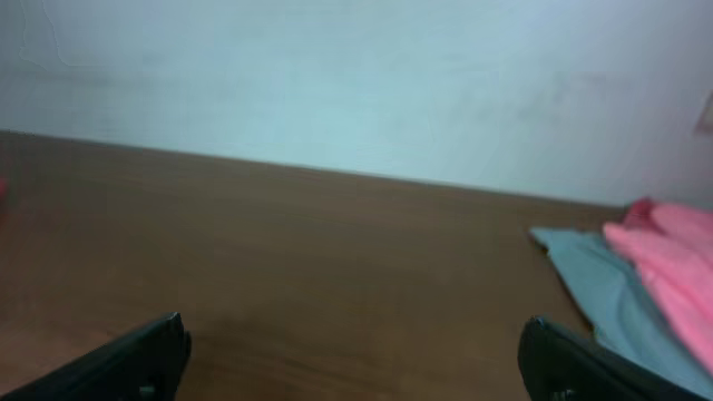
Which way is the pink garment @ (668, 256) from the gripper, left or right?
right
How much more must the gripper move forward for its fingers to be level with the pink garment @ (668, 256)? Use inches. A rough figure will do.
10 inches
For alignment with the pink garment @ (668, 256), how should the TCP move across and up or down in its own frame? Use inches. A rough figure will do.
right 13 inches, down 6 inches
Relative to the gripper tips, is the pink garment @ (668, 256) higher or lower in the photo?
higher
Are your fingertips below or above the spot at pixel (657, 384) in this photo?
above
